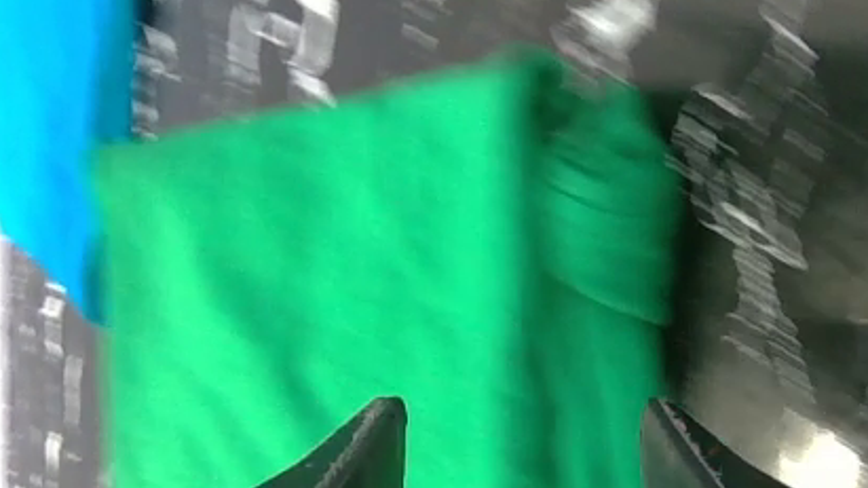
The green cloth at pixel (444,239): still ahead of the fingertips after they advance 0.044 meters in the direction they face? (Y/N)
Y

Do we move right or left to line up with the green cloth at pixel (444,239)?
left

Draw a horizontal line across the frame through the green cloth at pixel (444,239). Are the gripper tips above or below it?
below

